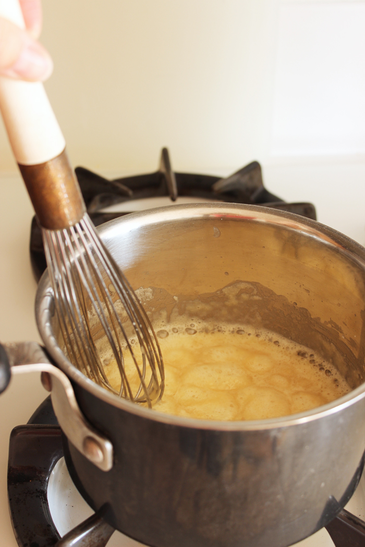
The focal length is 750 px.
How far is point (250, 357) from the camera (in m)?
0.47
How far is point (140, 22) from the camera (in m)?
0.60
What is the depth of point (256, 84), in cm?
63.9
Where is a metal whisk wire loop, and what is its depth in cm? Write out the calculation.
Position in the image: (101, 313)
Edge pixels: (60, 230), (148, 405)
Apparent size = sqrt((148 - 60)^2 + (405 - 230)^2) = 196 px
Actual size ≈ 10.4 cm
Depth = focal length * actual size / apparent size = 750 * 10.4 / 196 = 39.8 cm
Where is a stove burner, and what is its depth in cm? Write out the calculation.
Position in the image: (170, 187)
Edge pixels: (32, 220), (312, 205)
Apparent size = sqrt((312 - 32)^2 + (220 - 205)^2) = 280 px
Actual size ≈ 21.4 cm
Depth = focal length * actual size / apparent size = 750 * 21.4 / 280 = 57.3 cm
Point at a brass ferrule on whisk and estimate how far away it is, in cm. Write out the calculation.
Position in the image: (54, 193)
Edge pixels: (43, 163), (68, 227)
Apparent size = sqrt((68 - 43)^2 + (227 - 163)^2) = 69 px
Actual size ≈ 3.0 cm
Depth = focal length * actual size / apparent size = 750 * 3.0 / 69 = 32.6 cm
